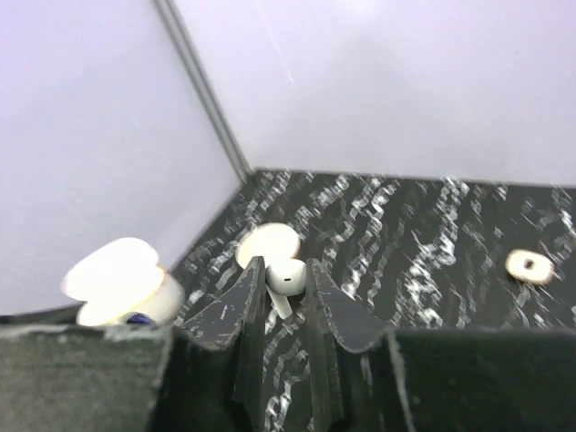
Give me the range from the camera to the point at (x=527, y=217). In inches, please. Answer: 23.3 in.
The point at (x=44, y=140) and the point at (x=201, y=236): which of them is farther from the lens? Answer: The point at (x=201, y=236).
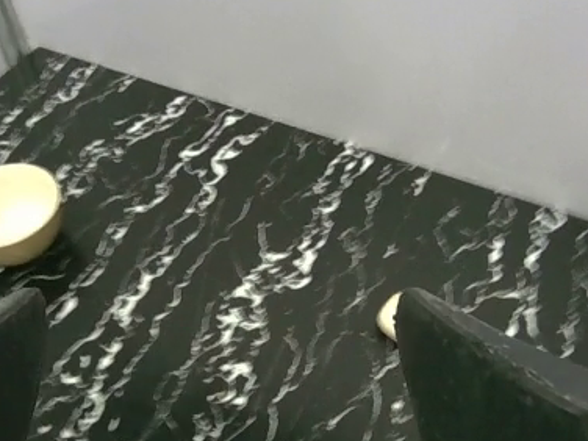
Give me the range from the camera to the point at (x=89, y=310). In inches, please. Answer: 22.7 in.
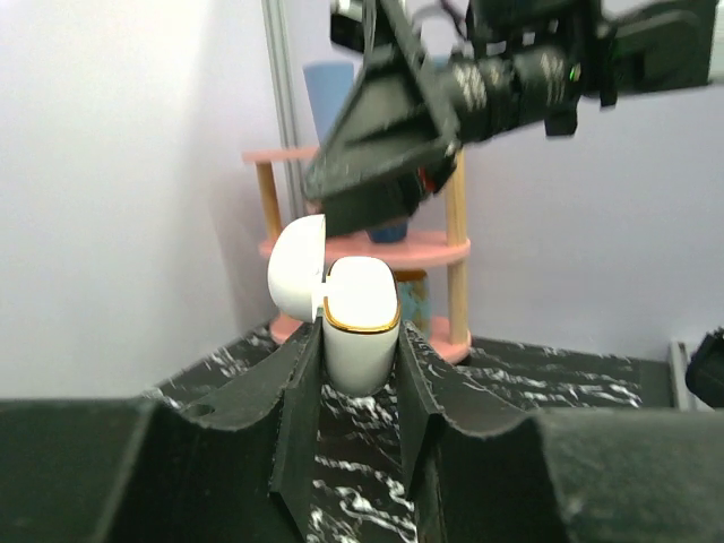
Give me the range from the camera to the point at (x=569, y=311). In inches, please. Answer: 30.6 in.
